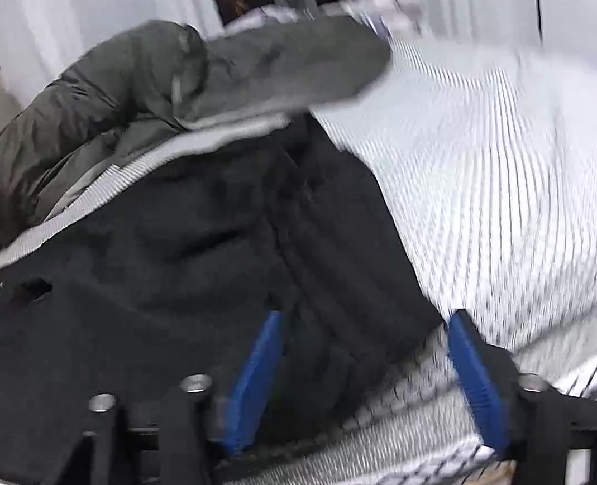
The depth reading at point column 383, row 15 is 106.8 cm.
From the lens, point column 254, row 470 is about 19.1 cm away.
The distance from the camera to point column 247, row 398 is 8.2 cm.
